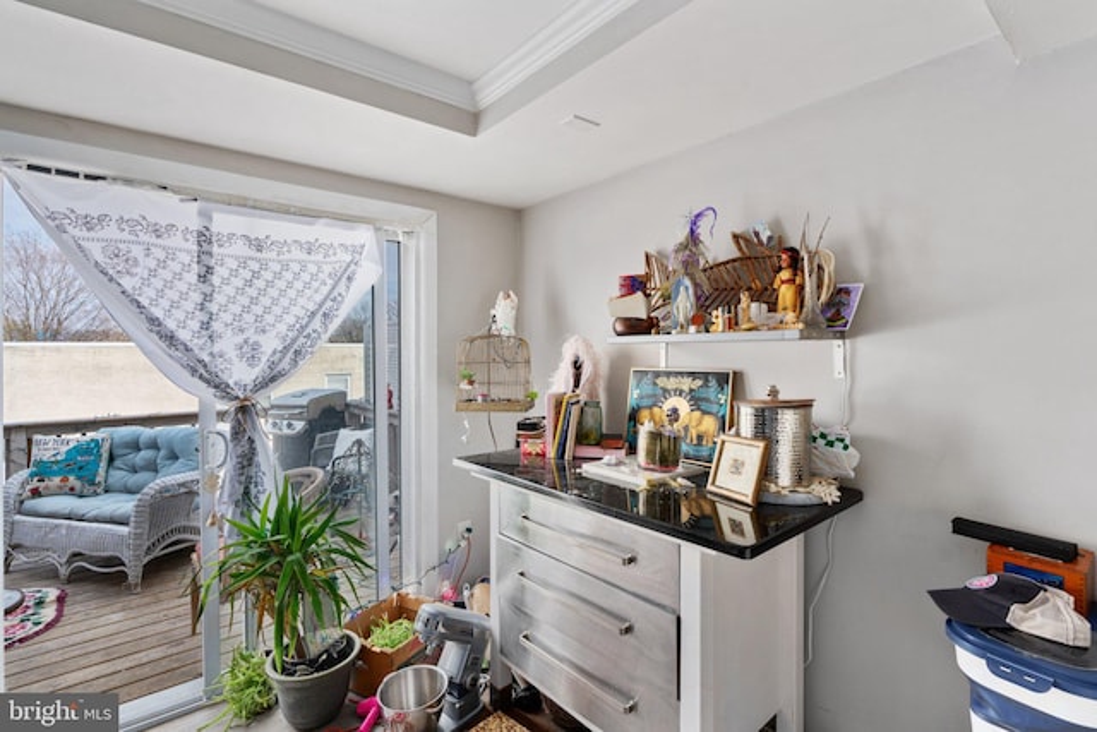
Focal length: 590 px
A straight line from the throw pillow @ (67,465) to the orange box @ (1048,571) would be 16 feet long.
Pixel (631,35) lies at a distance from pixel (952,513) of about 7 feet.
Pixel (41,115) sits 8 feet from the camera.
